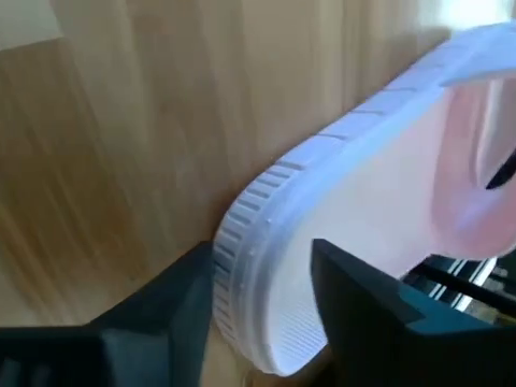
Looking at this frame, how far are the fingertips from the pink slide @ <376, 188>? 79 millimeters
